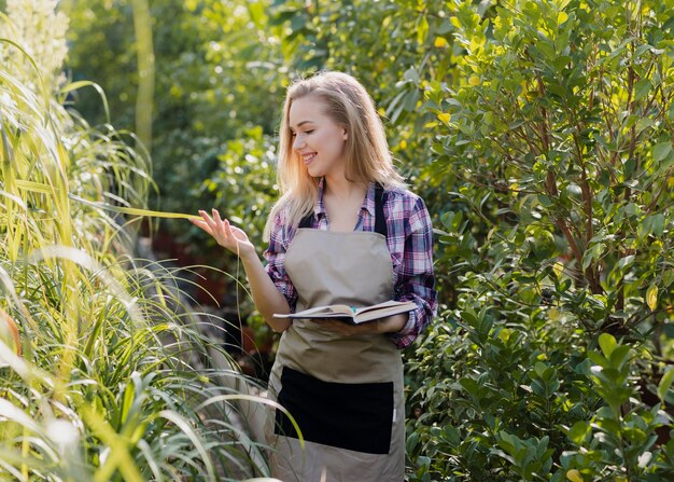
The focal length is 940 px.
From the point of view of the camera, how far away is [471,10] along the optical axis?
2781 millimetres

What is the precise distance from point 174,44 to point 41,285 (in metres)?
7.89

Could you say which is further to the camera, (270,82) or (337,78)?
(270,82)

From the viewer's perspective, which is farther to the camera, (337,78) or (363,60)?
(363,60)

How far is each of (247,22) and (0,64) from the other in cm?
571

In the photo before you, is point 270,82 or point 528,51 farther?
point 270,82

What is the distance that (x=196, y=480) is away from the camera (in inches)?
77.9

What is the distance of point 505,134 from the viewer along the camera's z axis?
2.92m

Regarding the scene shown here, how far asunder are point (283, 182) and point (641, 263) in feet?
3.45

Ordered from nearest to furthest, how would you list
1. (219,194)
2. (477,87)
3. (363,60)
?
(477,87), (363,60), (219,194)

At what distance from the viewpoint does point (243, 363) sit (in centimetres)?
514

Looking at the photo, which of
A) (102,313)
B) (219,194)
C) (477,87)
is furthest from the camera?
(219,194)

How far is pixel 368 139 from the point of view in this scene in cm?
272

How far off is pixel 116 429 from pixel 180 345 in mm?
587

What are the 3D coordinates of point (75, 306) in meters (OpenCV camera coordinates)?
(-0.62, 0.16, 2.24)

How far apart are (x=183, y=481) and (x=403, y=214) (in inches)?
35.8

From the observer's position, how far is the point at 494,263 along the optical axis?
2.94 m

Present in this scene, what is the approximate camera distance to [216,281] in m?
7.02

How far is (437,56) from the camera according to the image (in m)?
4.13

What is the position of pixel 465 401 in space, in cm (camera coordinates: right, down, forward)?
(35, 44, 257)

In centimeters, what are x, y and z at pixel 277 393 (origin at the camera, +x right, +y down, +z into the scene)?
(-17, 43, 266)

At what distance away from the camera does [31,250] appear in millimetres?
2549

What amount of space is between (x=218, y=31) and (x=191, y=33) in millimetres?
419
